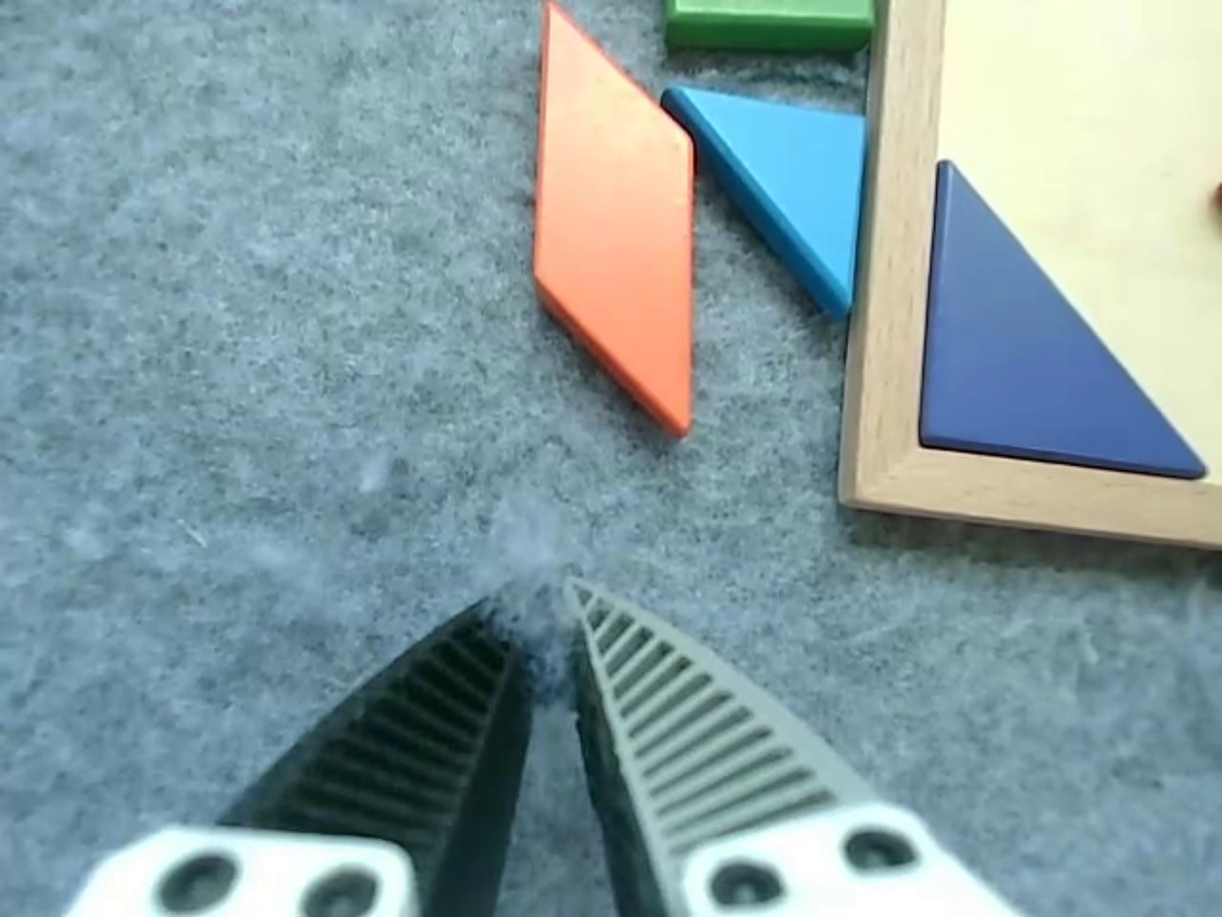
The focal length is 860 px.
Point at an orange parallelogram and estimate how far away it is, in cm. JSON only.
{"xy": [615, 213], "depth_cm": 13.6}
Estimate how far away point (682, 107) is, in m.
0.141
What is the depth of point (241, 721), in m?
0.131
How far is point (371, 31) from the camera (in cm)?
14.9
